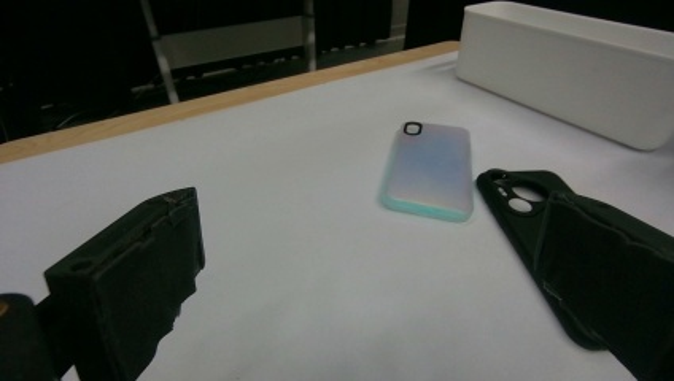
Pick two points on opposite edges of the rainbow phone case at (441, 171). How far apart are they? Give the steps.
True size ≈ 7.6 cm
Opposite edges: (389, 162), (472, 177)
Size in pixels = √((472 − 389)² + (177 − 162)²) = 84 px
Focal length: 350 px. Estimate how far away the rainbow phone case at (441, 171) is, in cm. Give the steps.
Distance = focal length × true size / size in pixels = 350 × 7.6 / 84 = 31.7 cm
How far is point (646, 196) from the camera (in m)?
0.305
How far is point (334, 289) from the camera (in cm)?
22.6
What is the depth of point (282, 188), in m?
0.308
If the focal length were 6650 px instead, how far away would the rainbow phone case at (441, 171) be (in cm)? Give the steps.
Distance = focal length × true size / size in pixels = 6650 × 7.6 / 84 = 601.7 cm
